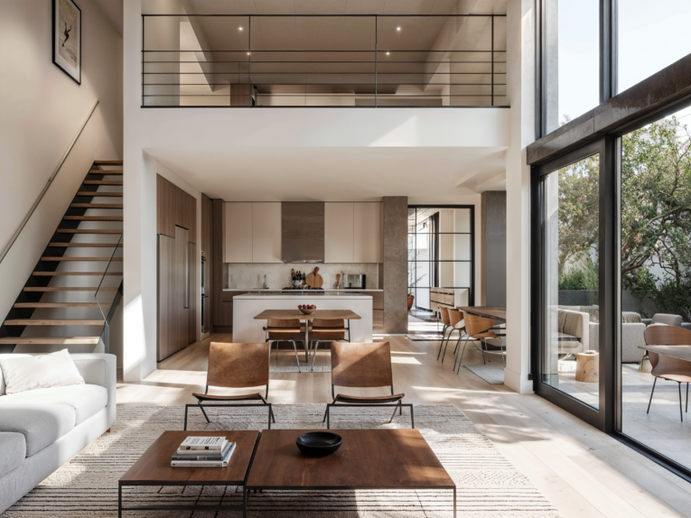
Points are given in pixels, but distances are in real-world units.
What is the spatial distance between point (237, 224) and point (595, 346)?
293 inches

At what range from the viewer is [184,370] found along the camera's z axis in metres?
6.26

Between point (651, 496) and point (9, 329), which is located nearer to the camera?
point (651, 496)

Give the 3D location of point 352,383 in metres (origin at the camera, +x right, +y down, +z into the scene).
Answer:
(0.05, 1.03, 4.20)

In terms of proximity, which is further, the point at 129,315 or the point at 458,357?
the point at 458,357

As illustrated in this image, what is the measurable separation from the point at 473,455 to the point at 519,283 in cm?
233

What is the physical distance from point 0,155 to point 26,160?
21.8 inches

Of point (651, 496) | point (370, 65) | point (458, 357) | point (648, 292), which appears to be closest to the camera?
point (651, 496)

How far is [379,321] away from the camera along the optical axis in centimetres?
1016

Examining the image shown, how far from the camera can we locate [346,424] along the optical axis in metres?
4.14

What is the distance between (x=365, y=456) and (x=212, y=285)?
784 centimetres

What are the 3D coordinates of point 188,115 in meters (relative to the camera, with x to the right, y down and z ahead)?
(-1.75, -1.59, 5.51)

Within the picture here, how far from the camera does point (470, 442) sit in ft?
12.5

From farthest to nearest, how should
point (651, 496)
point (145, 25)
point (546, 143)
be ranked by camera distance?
point (145, 25)
point (546, 143)
point (651, 496)

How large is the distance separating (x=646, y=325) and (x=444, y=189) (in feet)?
18.5

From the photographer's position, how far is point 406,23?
27.1 feet

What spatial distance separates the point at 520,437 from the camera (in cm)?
397

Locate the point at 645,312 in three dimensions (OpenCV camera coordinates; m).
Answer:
(2.10, 0.38, 3.77)

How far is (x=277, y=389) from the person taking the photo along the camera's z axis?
5.35m

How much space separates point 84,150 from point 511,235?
6.01 metres

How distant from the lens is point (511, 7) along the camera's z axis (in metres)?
5.59

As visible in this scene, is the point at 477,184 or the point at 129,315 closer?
the point at 129,315

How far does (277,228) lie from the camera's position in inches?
408
